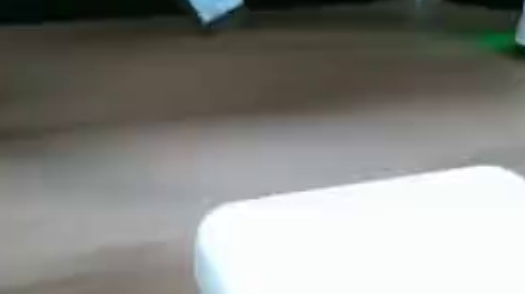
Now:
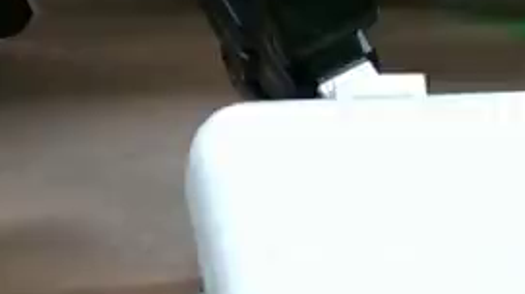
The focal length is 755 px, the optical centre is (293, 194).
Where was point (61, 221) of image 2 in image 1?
[80, 243]
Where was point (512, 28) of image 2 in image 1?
[480, 42]
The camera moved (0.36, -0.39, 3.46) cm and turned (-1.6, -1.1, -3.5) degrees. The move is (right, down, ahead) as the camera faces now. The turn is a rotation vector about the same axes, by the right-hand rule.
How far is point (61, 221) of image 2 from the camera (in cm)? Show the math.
Match in image 1: (80, 243)
Lens distortion: small
Without the rotation = (80, 243) rotated by (1.6, 1.1, 3.5) degrees = (94, 209)
Disparity in x = 94 - 61 = 33 px
Pixels from centre = 94 - 293 = -199 px
Depth = (focal length · move right - pixels from centre · move ahead) / disparity = (755 · 0.36 - (-199) · 3.46) / 33 = (271.8 - (-688.54)) / 33 = 960.34 / 33 = 29.1 cm
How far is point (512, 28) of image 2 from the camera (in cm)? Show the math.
Match in image 1: (480, 42)
Lens distortion: small
Without the rotation = (480, 42) rotated by (1.6, 1.1, 3.5) degrees = (506, 31)
Disparity in x = 506 - 512 = -6 px, too small to triangulate
Depth by eye ≈ 79.8 cm
